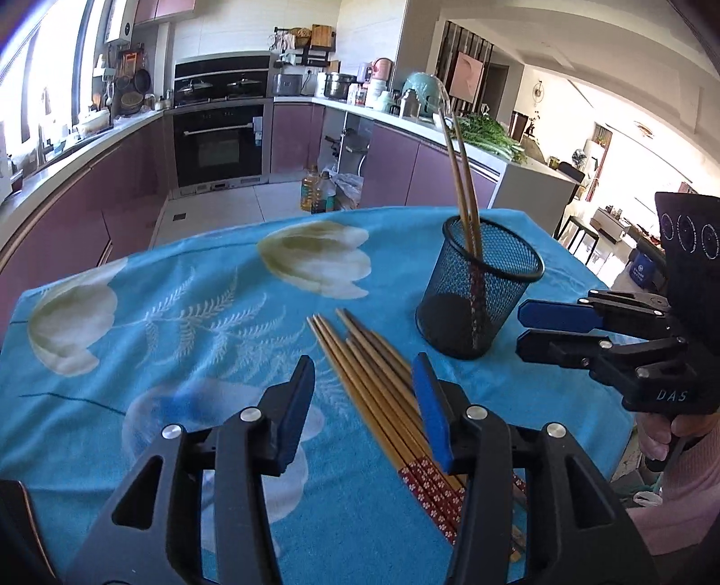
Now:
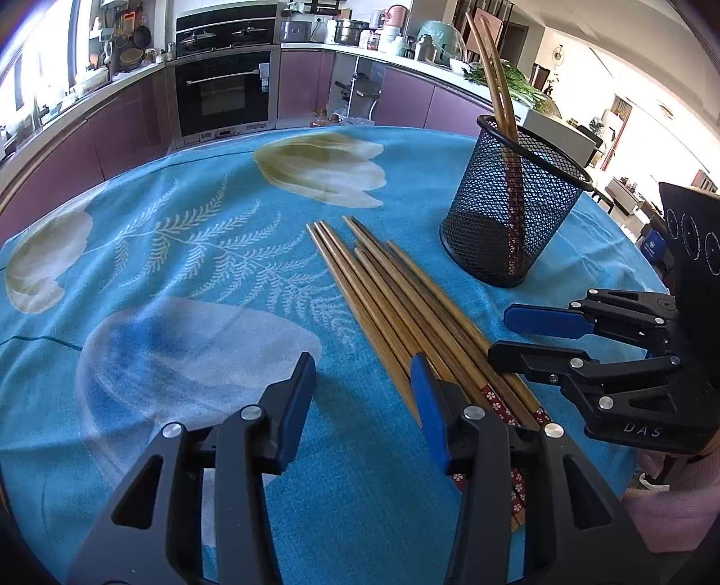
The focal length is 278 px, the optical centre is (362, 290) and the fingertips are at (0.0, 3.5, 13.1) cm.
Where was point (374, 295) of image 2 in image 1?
[361, 377]
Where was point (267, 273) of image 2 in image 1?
[279, 360]
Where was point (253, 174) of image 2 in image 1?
[259, 267]
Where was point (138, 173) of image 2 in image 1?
[156, 256]
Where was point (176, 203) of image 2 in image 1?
[195, 293]
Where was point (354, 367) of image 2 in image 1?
[348, 431]
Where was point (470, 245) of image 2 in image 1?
[438, 330]
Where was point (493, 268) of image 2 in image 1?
[459, 345]
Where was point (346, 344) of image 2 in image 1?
[341, 415]
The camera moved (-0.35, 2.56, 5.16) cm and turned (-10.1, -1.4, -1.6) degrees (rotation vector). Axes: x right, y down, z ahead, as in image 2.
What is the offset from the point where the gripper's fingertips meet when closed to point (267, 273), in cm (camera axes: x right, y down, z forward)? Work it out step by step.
In image 1: (279, 360)
Lens distortion: too large to triangulate
Depth ≈ 15.7 cm
Right of the camera ≈ -5.6 cm
Down from the camera ≈ -1.0 cm
Offset = (right, down, depth) − fingertips = (-5.6, -1.0, 15.7) − (0.0, 3.5, 13.1) = (-5.6, -4.5, 2.6) cm
Would the fingertips close on that exact spot? no
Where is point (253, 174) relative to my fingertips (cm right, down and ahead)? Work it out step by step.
In image 1: (259, 267)
Lens distortion: too large to triangulate
Depth ≈ 20.9 cm
Right of the camera ≈ -9.3 cm
Down from the camera ≈ -9.9 cm
Offset = (right, down, depth) − fingertips = (-9.3, -9.9, 20.9) − (0.0, 3.5, 13.1) = (-9.3, -13.4, 7.8) cm
Would the fingertips close on that exact spot? no
